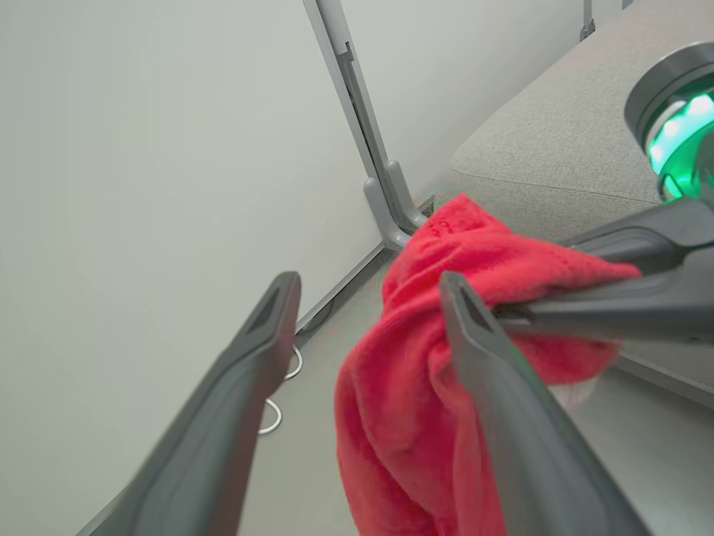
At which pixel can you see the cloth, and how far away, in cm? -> column 411, row 402, 11.5 centimeters
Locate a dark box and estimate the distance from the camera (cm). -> There isn't a dark box in this view.
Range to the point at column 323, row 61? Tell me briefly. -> In camera coordinates, the point at column 323, row 61 has a depth of 65.9 centimeters.
